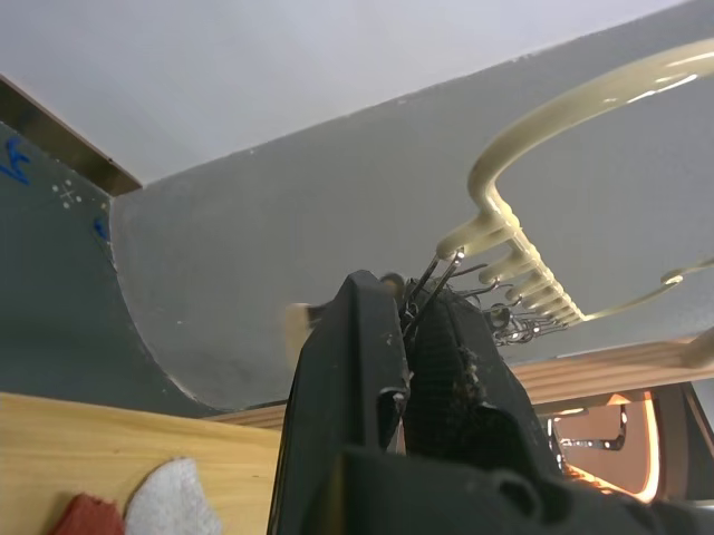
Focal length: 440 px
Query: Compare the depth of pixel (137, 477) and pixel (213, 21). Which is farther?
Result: Pixel (213, 21)
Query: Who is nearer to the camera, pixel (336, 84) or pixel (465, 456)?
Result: Pixel (465, 456)
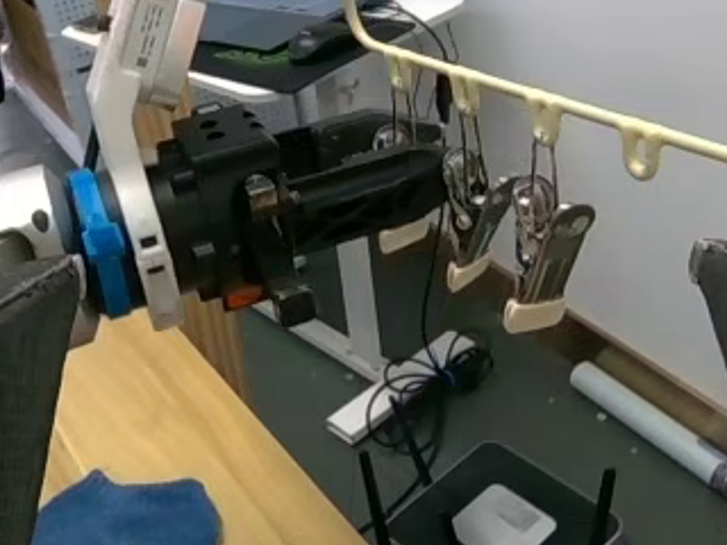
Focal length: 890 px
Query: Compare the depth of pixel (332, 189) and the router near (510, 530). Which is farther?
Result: The router near (510, 530)
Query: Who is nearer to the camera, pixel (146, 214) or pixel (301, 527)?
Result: Pixel (146, 214)
